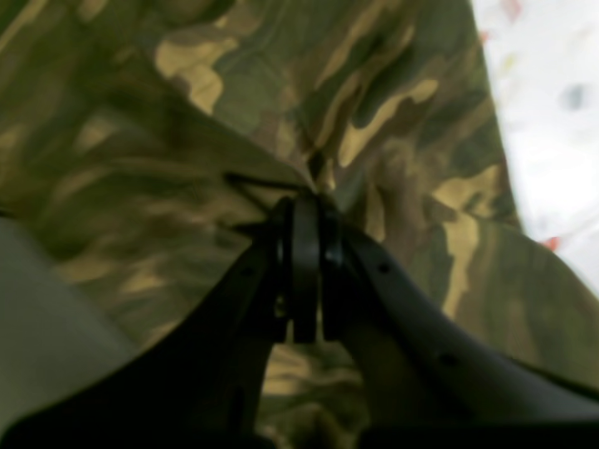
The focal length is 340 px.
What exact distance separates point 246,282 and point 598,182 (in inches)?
8.63

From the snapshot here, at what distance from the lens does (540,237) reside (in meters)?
0.188

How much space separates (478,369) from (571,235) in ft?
0.641

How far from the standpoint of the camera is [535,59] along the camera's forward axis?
0.567 feet

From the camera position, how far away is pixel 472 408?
0.047 meters

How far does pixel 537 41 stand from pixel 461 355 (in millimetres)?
189

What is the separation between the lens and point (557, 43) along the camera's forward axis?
171 mm

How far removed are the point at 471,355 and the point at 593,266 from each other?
207 mm

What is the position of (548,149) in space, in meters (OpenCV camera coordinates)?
(0.140, -0.042, 0.185)

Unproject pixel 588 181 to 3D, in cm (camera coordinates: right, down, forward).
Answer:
(16.7, -2.5, 19.0)

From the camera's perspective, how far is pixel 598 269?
20.1cm

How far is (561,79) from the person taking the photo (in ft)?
0.576

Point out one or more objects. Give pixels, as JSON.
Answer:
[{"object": "T-shirt", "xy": [349, 93]}]

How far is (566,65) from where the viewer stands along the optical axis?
17.4cm

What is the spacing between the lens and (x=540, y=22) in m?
0.168
